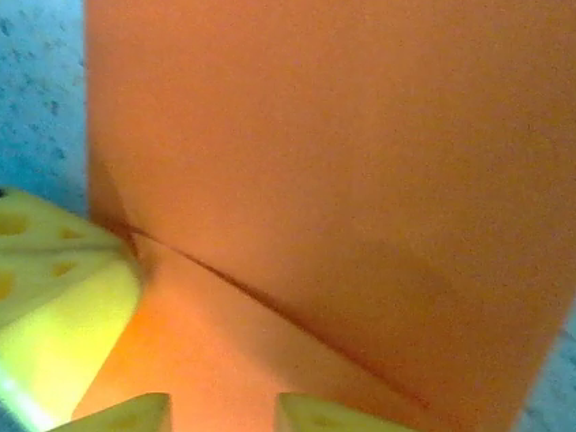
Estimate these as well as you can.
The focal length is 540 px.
what depth is the orange sheet located at (x=369, y=101) at
Measure in inches. Reply in plain English.
In this image, the depth of the orange sheet located at (x=369, y=101) is roughly 3.2 in.
L/R offset to the orange sheet located at (x=369, y=101) from the tips in inches? Reply in plain English.
To be in line with the orange sheet located at (x=369, y=101), the fingertips should slide 0.9 in to the right.
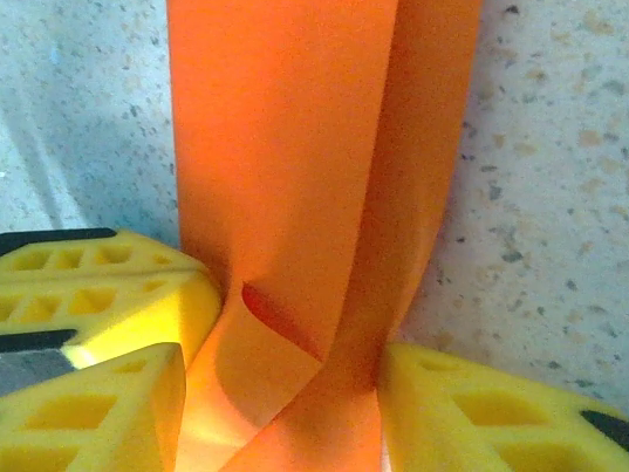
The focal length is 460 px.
what depth is the orange sheet located at (x=314, y=172) at
Measure in inches. Reply in plain English.
In this image, the depth of the orange sheet located at (x=314, y=172) is roughly 3.9 in.
L/R offset to the orange sheet located at (x=314, y=172) from the tips in inches? Reply in plain English.
To be in line with the orange sheet located at (x=314, y=172), the fingertips should slide 0.3 in to the right.
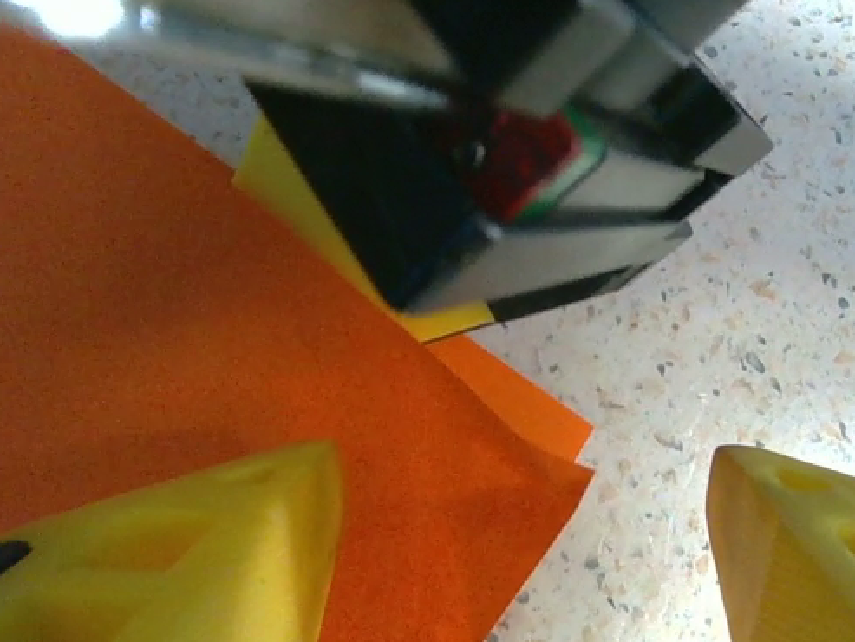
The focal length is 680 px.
what depth is the paper located at (x=155, y=337) at
Measure in inches. Reply in plain English.
In this image, the depth of the paper located at (x=155, y=337) is roughly 4.6 in.
L/R offset to the paper located at (x=155, y=337) from the tips in inches? Reply in plain English.
To be in line with the paper located at (x=155, y=337), the fingertips should slide 2.5 in to the left.
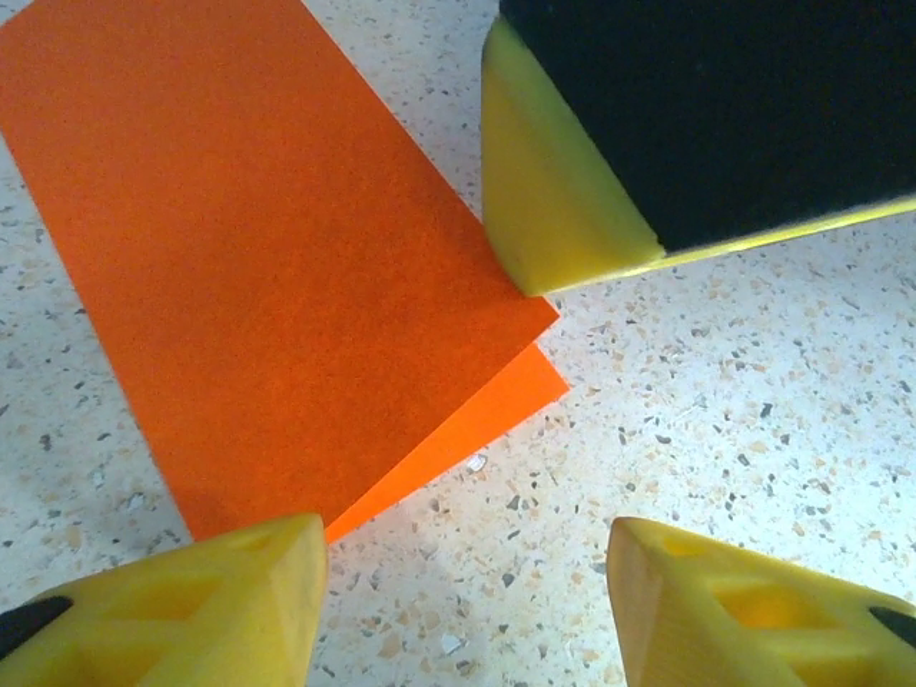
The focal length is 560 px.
what depth is the orange paper located at (x=301, y=304) at
Measure in inches. Reply in plain English.
In this image, the depth of the orange paper located at (x=301, y=304) is roughly 4.6 in.
L/R offset to the orange paper located at (x=301, y=304) from the tips in inches? Reply in plain English.
To be in line with the orange paper located at (x=301, y=304), the fingertips should slide 1.4 in to the left.
